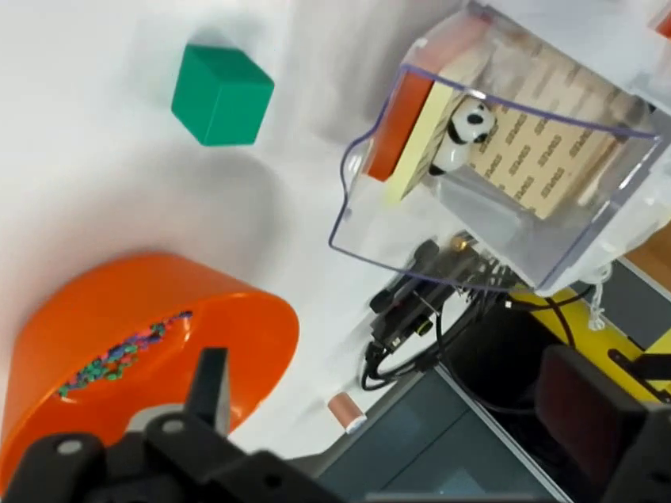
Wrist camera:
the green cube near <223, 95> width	4.0 centimetres
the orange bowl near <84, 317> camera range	26.6 centimetres
